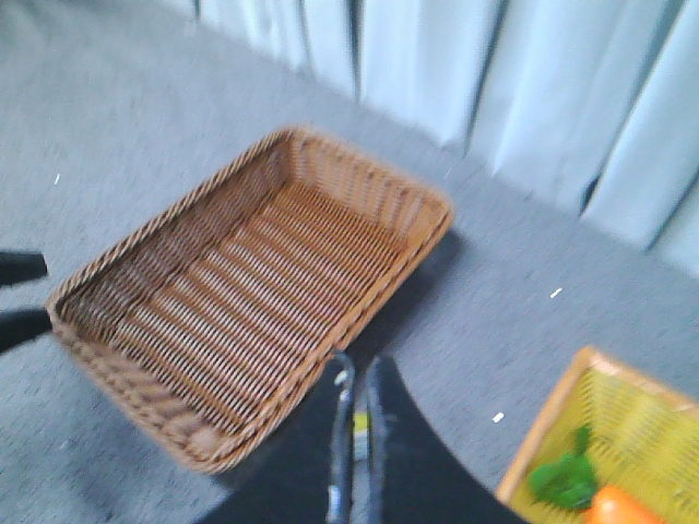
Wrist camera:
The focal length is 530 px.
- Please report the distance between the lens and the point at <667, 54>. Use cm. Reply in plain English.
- In this image, the depth of the point at <667, 54> is roughly 43.3cm.
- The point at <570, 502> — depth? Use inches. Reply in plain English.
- The point at <570, 502> lies at roughly 15.4in from the camera.
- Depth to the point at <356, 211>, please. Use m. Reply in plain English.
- Along the camera's viewing axis, the point at <356, 211> is 0.604m out.
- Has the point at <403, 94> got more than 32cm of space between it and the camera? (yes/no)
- Yes.
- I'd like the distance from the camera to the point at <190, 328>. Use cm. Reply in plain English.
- From where the picture was taken, the point at <190, 328> is about 50.9cm away.
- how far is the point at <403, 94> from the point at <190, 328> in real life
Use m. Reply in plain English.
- The segment joining the point at <190, 328> and the point at <403, 94> has a length of 0.389m.
